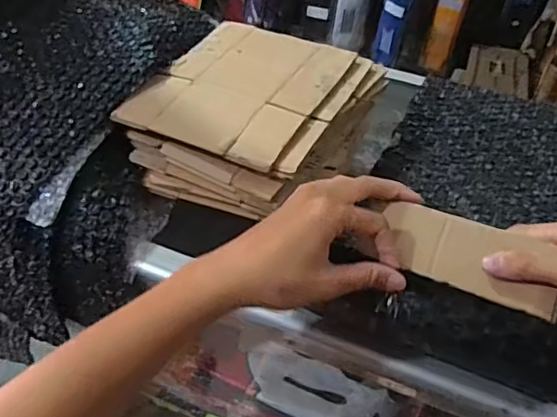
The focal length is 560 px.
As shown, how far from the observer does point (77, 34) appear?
0.593 meters

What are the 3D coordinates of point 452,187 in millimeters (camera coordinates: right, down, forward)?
(178, -22, 574)

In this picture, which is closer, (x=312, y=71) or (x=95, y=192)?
(x=95, y=192)

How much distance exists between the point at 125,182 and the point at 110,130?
52 mm

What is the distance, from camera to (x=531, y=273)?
1.140 ft

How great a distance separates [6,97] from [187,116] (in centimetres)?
17.5

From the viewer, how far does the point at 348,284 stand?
355mm

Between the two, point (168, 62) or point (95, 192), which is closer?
point (95, 192)

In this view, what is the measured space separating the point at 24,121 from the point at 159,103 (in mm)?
121

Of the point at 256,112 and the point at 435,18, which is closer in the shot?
the point at 256,112

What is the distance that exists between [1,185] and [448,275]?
372 mm

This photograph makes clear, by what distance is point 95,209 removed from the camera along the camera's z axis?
1.576 feet

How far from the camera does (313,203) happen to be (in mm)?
356

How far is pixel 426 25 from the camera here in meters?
1.977

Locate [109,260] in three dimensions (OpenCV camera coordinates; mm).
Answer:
(-145, 44, 479)

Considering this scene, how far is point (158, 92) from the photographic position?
20.60 inches

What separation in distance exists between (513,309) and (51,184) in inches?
14.74

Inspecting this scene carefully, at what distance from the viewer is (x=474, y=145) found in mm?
630

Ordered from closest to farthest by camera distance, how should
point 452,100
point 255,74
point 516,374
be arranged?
point 516,374, point 255,74, point 452,100

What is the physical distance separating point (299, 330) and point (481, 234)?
0.160 metres

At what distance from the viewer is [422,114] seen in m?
0.672

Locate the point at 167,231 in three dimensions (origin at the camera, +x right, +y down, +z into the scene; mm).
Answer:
(-101, 21, 505)

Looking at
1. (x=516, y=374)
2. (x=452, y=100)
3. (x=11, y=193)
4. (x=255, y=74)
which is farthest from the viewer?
(x=452, y=100)
